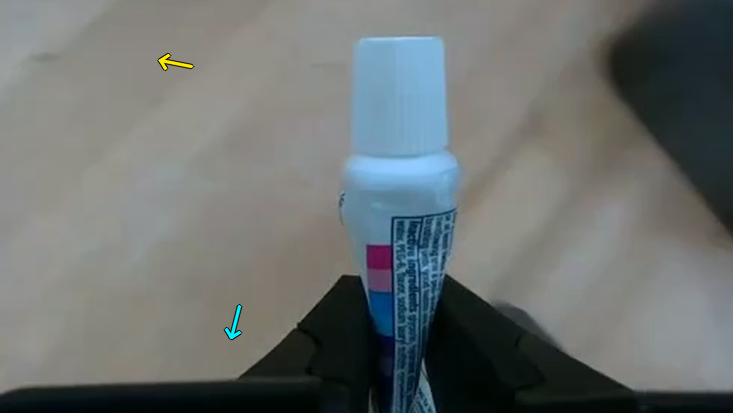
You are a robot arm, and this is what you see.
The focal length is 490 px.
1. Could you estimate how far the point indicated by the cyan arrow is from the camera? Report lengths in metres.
0.241 m
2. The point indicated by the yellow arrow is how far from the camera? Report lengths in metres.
0.231 m
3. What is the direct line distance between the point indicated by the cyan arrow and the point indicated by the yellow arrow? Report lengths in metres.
0.141 m
